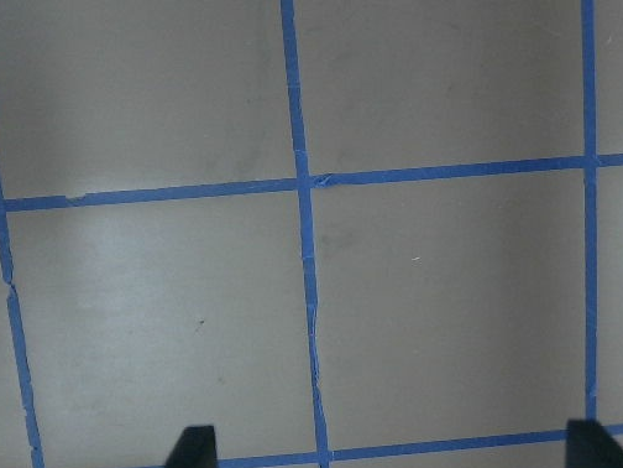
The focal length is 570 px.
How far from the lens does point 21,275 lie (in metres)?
0.478

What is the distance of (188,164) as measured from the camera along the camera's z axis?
0.463 meters

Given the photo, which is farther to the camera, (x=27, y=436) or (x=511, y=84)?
(x=27, y=436)

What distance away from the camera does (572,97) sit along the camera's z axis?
17.76 inches

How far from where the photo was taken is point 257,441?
50.0 cm

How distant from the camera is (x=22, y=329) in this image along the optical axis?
48.5 cm

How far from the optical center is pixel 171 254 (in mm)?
475

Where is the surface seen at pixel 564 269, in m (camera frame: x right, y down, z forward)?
(0.213, 0.030, 0.474)

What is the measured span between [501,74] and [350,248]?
184 millimetres

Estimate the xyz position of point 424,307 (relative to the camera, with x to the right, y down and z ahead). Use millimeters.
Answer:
(95, 62, 480)

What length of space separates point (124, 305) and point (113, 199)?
0.285 ft

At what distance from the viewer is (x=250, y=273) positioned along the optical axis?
0.477 metres

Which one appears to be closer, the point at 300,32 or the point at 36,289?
the point at 300,32

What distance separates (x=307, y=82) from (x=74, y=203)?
20.9cm

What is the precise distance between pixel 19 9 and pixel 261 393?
14.10 inches

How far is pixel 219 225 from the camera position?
47.1cm

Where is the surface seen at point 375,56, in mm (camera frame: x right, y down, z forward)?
(50, -140, 449)

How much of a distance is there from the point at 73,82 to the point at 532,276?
40.1 cm

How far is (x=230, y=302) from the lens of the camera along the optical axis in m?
0.481

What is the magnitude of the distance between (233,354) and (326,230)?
13.1 centimetres
